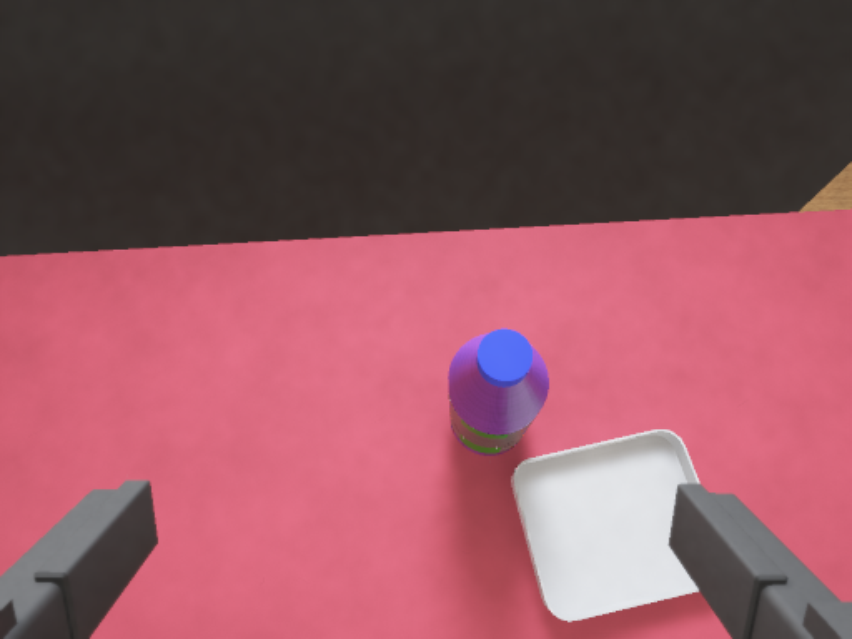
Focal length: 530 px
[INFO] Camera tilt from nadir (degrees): 22
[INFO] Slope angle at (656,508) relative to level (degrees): 0
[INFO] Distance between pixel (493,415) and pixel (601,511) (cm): 16.2
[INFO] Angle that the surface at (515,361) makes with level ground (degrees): 0
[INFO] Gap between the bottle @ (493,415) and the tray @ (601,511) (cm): 1.4
